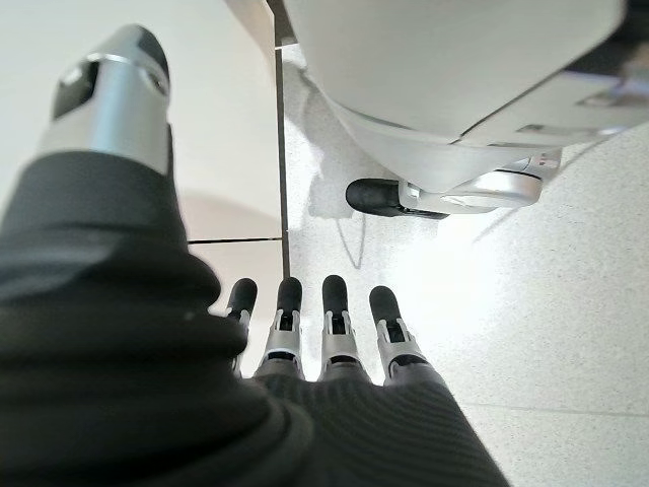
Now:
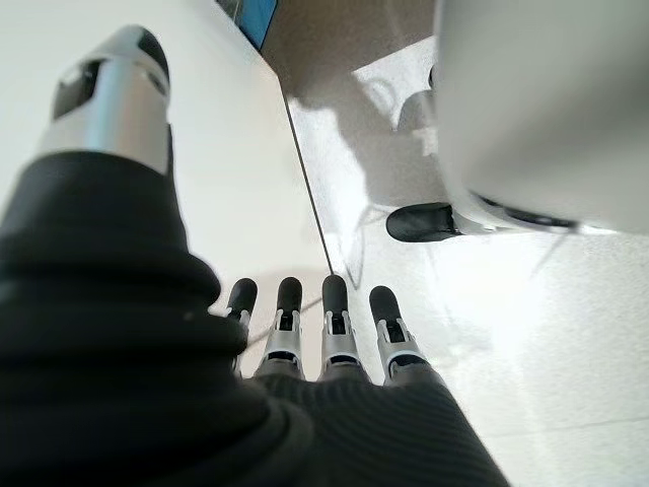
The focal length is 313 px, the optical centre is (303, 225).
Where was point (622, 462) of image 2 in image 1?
[491, 437]
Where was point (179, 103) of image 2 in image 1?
out of view
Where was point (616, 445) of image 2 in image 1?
[489, 422]
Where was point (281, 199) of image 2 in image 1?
[242, 135]
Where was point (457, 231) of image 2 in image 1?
[404, 210]
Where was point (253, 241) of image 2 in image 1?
[196, 161]
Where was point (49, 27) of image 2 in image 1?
out of view
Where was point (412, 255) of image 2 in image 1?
[360, 224]
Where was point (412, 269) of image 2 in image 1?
[357, 236]
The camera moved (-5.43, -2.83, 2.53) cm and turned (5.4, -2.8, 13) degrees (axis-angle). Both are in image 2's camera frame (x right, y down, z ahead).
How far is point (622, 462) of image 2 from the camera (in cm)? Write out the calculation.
Match in image 1: (491, 437)
Lens distortion: too large to triangulate
Depth ≈ 47.9 cm
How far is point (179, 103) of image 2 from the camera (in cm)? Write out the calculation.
Match in image 1: out of view, so can't triangulate
Depth ≈ 27.2 cm
